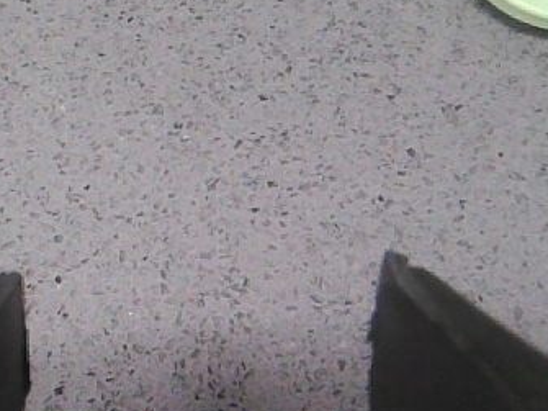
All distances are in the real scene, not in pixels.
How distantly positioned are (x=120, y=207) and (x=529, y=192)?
0.433 ft

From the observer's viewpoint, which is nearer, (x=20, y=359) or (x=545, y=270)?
(x=20, y=359)

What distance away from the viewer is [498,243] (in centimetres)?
26.1

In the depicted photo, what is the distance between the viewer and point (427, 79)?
0.287 meters

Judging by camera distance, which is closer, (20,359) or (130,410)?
(20,359)

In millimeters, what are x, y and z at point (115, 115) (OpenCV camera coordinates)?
(-54, -31, 269)

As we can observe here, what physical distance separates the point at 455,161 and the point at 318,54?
0.060 m

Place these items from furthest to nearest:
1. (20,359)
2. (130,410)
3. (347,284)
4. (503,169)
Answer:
(503,169), (347,284), (130,410), (20,359)

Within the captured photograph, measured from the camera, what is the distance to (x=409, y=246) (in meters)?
0.257

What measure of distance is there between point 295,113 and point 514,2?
0.088 meters

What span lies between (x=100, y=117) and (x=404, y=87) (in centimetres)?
10.6

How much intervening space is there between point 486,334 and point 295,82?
0.634 feet

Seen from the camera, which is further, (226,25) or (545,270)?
(226,25)

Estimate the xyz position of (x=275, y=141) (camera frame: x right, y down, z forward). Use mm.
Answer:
(1, -21, 269)

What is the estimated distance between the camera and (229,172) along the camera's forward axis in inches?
10.34

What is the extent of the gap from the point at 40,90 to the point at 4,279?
17.0cm

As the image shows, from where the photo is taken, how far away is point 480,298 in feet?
0.827

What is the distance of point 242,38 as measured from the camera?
288 mm

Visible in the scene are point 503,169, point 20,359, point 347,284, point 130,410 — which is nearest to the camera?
point 20,359

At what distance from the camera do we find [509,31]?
0.982 ft

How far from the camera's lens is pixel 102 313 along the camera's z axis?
0.783 ft

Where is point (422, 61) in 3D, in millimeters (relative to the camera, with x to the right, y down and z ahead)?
(53, -52, 290)

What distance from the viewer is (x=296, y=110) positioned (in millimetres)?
276
